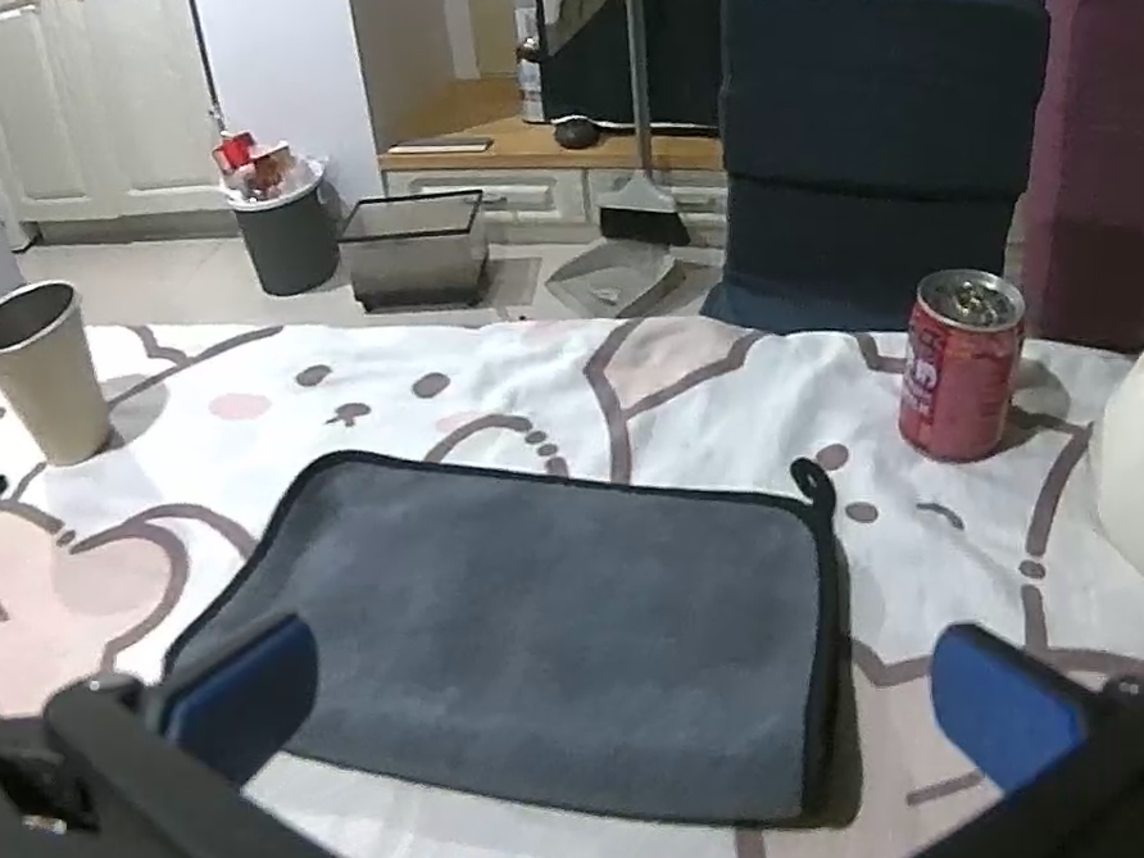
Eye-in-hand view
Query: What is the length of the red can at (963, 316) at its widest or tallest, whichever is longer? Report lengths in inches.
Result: 4.1 inches.
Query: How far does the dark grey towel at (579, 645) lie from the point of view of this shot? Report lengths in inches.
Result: 16.5 inches.
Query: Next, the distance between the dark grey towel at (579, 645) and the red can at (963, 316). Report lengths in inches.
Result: 10.1 inches.
